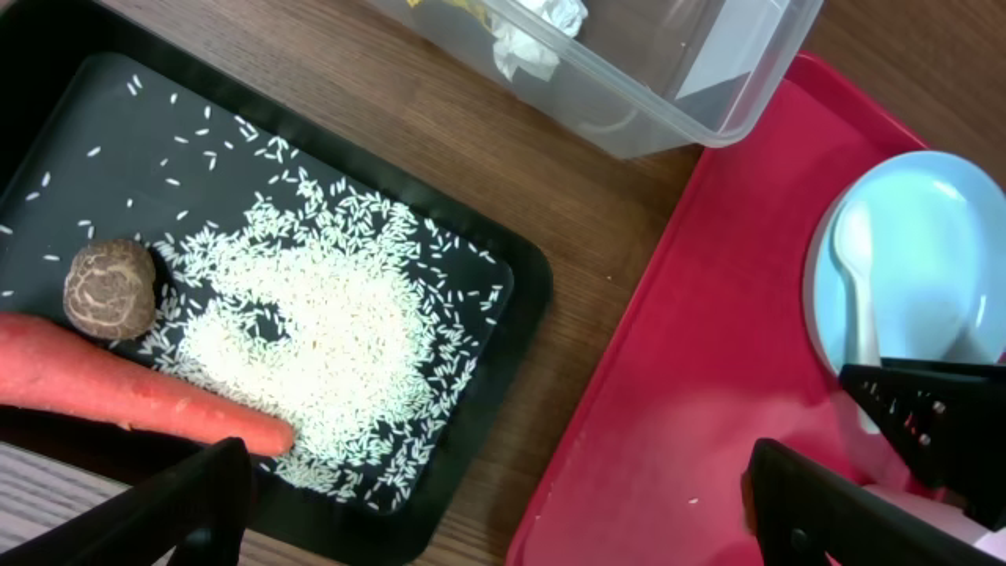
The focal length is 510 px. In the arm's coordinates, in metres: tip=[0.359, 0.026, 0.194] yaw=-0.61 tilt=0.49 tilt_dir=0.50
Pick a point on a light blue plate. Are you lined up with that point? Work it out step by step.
Light blue plate: pixel (934, 198)
Spot straight below the gripper: (417, 336)
Gap right in the image ~ 0.381 m
Gap up in the image ~ 0.098 m
Image right, in the arm's axes = (cos(yaw), sin(yaw)) = (cos(-0.61), sin(-0.61)) = (0.820, -0.573)
Image up, in the arm's axes = (-sin(yaw), cos(yaw)) = (0.573, 0.820)
Move = gap right * image right + gap up * image up = 0.381 * (0.820, -0.573) + 0.098 * (0.573, 0.820) = (0.369, -0.138) m
New position = tip + move = (0.359, 0.026) + (0.369, -0.138) = (0.728, -0.112) m
Length of the move = sqrt(0.369**2 + (-0.138)**2) = 0.394 m
Lined up (within 0.02 m)? 0.394 >= 0.02, so no
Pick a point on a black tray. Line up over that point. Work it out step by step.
Black tray: pixel (340, 532)
Spot straight below the gripper: (417, 336)
Gap right in the image ~ -0.042 m
Gap up in the image ~ -0.107 m
Image right, in the arm's axes = (cos(yaw), sin(yaw)) = (cos(-0.61), sin(-0.61)) = (0.820, -0.573)
Image up, in the arm's axes = (-sin(yaw), cos(yaw)) = (0.573, 0.820)
Move = gap right * image right + gap up * image up = -0.042 * (0.820, -0.573) + (-0.107) * (0.573, 0.820) = (-0.096, -0.064) m
New position = tip + move = (0.359, 0.026) + (-0.096, -0.064) = (0.263, -0.038) m
Length of the move = sqrt((-0.096)**2 + (-0.064)**2) = 0.115 m
Lined up already (within 0.02 m)? 0.115 >= 0.02, so no
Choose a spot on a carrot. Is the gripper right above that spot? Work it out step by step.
Carrot: pixel (65, 378)
Spot straight below the gripper: (417, 336)
Gap right in the image ~ -0.158 m
Gap up in the image ~ -0.013 m
Image right, in the arm's axes = (cos(yaw), sin(yaw)) = (cos(-0.61), sin(-0.61)) = (0.820, -0.573)
Image up, in the arm's axes = (-sin(yaw), cos(yaw)) = (0.573, 0.820)
Move = gap right * image right + gap up * image up = -0.158 * (0.820, -0.573) + (-0.013) * (0.573, 0.820) = (-0.137, 0.080) m
New position = tip + move = (0.359, 0.026) + (-0.137, 0.080) = (0.222, 0.106) m
Length of the move = sqrt((-0.137)**2 + 0.080**2) = 0.159 m
Lined up (within 0.02 m)? 0.159 >= 0.02, so no
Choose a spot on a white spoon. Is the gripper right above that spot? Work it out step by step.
White spoon: pixel (854, 235)
Spot straight below the gripper: (417, 336)
Gap right in the image ~ 0.304 m
Gap up in the image ~ 0.068 m
Image right, in the arm's axes = (cos(yaw), sin(yaw)) = (cos(-0.61), sin(-0.61)) = (0.820, -0.573)
Image up, in the arm's axes = (-sin(yaw), cos(yaw)) = (0.573, 0.820)
Move = gap right * image right + gap up * image up = 0.304 * (0.820, -0.573) + 0.068 * (0.573, 0.820) = (0.288, -0.118) m
New position = tip + move = (0.359, 0.026) + (0.288, -0.118) = (0.647, -0.092) m
Length of the move = sqrt(0.288**2 + (-0.118)**2) = 0.311 m
Lined up (within 0.02 m)? 0.311 >= 0.02, so no
